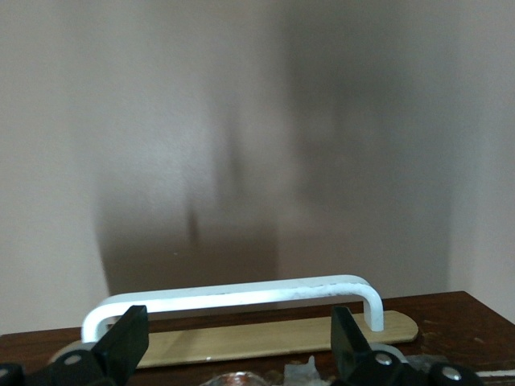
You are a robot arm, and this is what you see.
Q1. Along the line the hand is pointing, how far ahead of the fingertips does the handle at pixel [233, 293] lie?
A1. 0.4 in ahead.

